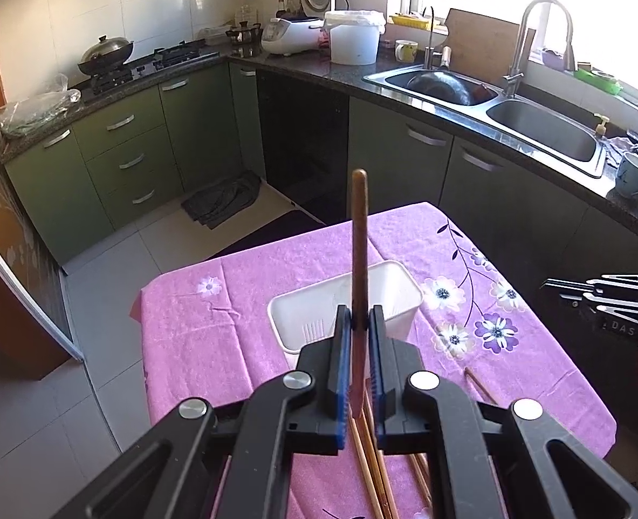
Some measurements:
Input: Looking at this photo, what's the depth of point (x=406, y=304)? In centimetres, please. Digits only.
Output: 31.8
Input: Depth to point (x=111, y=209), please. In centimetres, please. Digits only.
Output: 151.4
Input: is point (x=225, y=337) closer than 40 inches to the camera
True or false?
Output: true
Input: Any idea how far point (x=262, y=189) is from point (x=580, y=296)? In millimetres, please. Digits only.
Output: 1856
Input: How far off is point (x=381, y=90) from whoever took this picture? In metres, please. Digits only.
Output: 0.931
